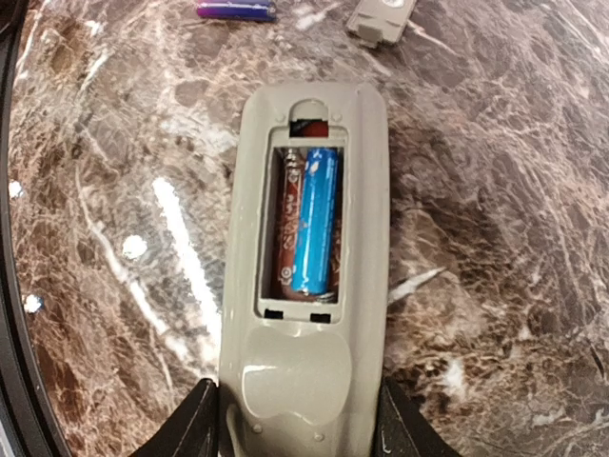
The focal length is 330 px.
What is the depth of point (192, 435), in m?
0.07
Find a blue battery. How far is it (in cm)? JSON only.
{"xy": [314, 240], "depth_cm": 8.9}
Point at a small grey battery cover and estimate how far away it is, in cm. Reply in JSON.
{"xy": [377, 21], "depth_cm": 12.6}
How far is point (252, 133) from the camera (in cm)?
9.9
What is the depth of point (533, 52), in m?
0.12
